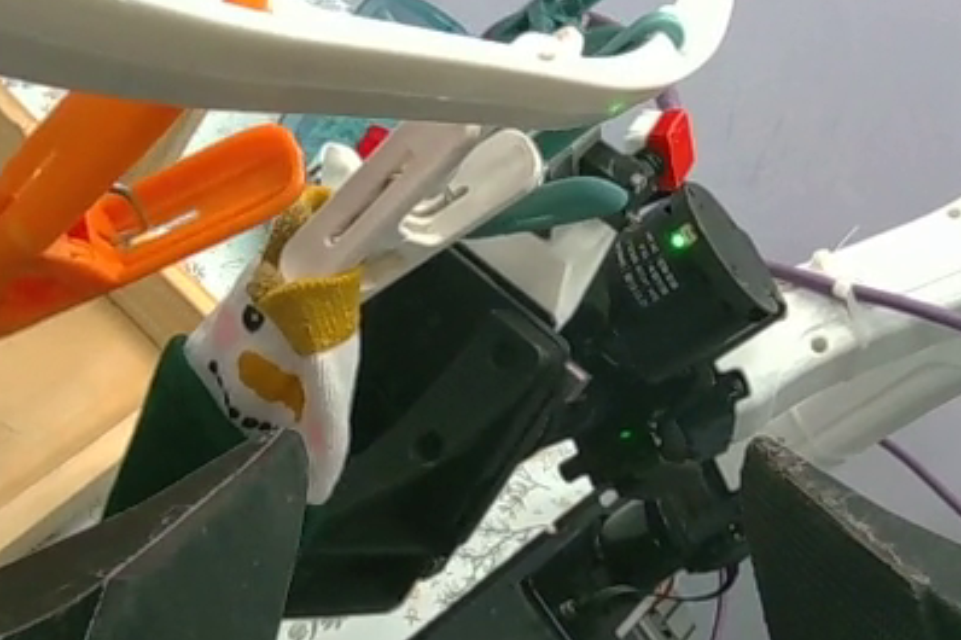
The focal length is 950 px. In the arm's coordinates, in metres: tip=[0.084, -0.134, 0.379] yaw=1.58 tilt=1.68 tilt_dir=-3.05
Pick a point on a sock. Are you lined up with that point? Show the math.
Sock: at (278, 348)
Where the gripper would land, going straight down: below the picture
Offset right in the picture ≈ -0.022 m
Offset up in the picture ≈ 0.055 m
Picture right, in the arm's axes = (cos(yaw), sin(yaw)) = (cos(1.58), sin(1.58)) = (-0.009, 1.000)
Picture up, in the arm's axes = (-sin(yaw), cos(yaw)) = (-1.000, -0.009)
Move = offset right × picture right + offset up × picture up = -0.022 × (-0.009, 1.000) + 0.055 × (-1.000, -0.009) = (-0.055, -0.022) m
New position = tip + move = (0.084, -0.134) + (-0.055, -0.022) = (0.029, -0.156) m
Length of the move = √((-0.055)² + (-0.022)²) = 0.059 m
Lined up (within 0.02 m)? 0.059 ≥ 0.02, so no
